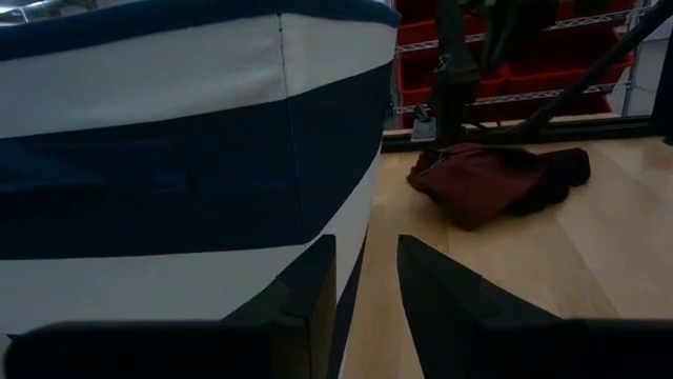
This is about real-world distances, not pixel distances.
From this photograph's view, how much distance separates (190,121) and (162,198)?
0.042m

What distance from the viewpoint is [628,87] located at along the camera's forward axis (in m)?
1.805

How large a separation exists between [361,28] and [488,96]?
2.034 m

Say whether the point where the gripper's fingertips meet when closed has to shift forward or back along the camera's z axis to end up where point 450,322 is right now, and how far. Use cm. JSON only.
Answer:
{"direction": "back", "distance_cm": 4.1}

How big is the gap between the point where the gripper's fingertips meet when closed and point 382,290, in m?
0.263

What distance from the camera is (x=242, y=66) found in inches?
4.70

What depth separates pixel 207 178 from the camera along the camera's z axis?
14.4 cm

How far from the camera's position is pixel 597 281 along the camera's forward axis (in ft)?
1.051

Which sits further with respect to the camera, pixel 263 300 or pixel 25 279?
pixel 25 279

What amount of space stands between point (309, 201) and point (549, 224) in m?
0.379

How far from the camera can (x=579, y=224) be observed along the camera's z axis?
15.97 inches

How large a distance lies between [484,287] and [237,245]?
12.2 cm

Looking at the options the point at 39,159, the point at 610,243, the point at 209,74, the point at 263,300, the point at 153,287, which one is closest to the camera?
the point at 263,300

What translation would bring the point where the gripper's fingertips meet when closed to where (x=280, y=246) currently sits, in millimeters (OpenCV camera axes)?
(-38, 6, 51)

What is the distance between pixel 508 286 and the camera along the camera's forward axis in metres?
0.332

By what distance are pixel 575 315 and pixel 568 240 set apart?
120mm

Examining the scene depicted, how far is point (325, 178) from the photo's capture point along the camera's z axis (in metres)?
0.163

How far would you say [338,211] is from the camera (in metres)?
0.185

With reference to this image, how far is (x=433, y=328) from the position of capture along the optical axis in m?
0.078

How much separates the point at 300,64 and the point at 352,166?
0.275 feet

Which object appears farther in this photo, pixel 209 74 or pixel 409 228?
pixel 409 228

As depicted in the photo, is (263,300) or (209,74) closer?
(263,300)

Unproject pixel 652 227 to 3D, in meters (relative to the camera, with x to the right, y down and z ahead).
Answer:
(0.355, 0.039, 0.381)

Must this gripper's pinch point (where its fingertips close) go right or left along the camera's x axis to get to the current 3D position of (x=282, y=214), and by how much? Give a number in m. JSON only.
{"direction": "left", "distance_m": 0.035}

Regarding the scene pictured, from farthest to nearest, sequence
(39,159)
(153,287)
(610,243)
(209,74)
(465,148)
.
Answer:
(465,148) → (610,243) → (153,287) → (39,159) → (209,74)

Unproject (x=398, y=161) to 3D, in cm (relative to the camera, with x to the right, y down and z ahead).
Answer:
(12.0, -6.4, 69.2)

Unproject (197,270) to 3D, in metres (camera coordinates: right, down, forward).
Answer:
(-0.073, 0.039, 0.174)
